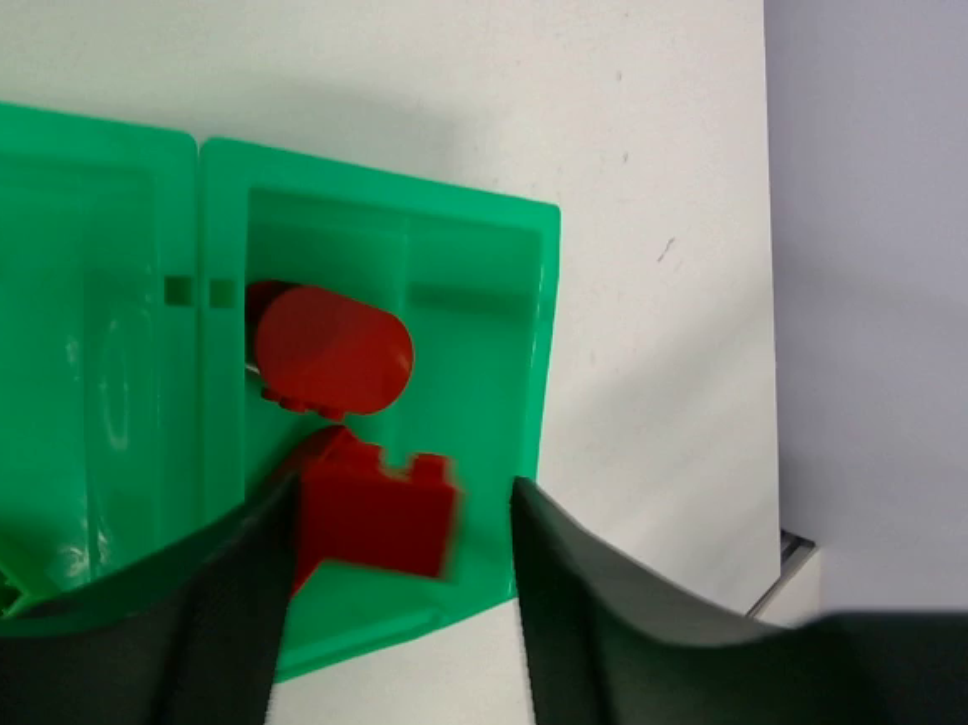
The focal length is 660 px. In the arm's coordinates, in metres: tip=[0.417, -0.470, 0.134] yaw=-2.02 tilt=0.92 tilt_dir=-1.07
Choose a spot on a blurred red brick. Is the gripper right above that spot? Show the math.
Blurred red brick: pixel (375, 509)
Spot straight below the gripper: (403, 483)
Offset right in the picture: about -0.011 m
Offset up in the picture: about -0.003 m
Picture right, in the arm's axes = (cos(yaw), sin(yaw)) = (cos(-2.02), sin(-2.02)) = (-0.434, -0.901)
Picture up, in the arm's axes = (-sin(yaw), cos(yaw)) = (0.901, -0.434)
Move = offset right * picture right + offset up * picture up = -0.011 * (-0.434, -0.901) + (-0.003) * (0.901, -0.434) = (0.002, 0.011) m
New position = tip + move = (0.417, -0.470) + (0.002, 0.011) = (0.419, -0.459) m
Distance to move = sqrt(0.002^2 + 0.011^2) = 0.011 m
Lined up (within 0.02 m)? 0.011 < 0.02, so yes
